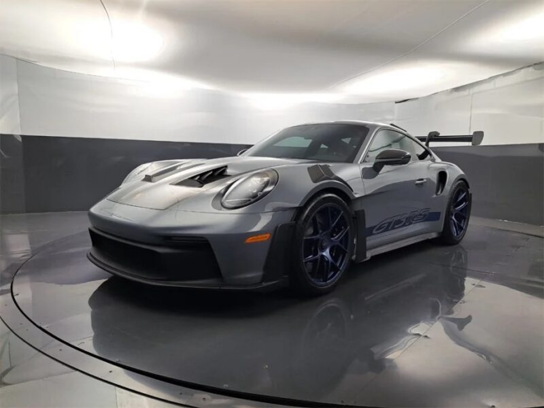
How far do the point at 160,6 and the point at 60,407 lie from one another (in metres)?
2.76

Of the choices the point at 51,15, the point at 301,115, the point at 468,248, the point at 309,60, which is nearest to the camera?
the point at 51,15

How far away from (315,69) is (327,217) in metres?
3.03

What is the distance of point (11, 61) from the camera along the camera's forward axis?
15.3 feet

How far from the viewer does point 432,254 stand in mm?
3346

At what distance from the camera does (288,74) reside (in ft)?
16.5

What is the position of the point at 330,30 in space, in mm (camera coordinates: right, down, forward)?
(524, -1567, 3365)

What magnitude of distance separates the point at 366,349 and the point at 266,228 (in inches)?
29.2

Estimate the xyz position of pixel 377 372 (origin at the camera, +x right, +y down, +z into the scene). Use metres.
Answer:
(0.42, 0.68, 1.50)

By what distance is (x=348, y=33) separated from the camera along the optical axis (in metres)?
3.44

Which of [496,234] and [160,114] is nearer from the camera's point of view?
[496,234]

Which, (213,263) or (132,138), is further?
(132,138)

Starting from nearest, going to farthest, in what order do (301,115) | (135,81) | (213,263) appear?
(213,263)
(135,81)
(301,115)

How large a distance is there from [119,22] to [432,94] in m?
5.45

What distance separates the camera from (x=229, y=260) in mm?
1868

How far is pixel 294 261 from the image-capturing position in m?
2.06

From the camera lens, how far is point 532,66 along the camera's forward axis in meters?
4.77

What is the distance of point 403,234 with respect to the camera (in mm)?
2963

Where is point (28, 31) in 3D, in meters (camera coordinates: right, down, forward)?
(-2.32, -1.64, 3.55)

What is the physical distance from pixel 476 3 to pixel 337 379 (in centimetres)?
289

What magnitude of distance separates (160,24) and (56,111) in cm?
266

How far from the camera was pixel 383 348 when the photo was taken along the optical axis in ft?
5.51

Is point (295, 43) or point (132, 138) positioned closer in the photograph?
point (295, 43)
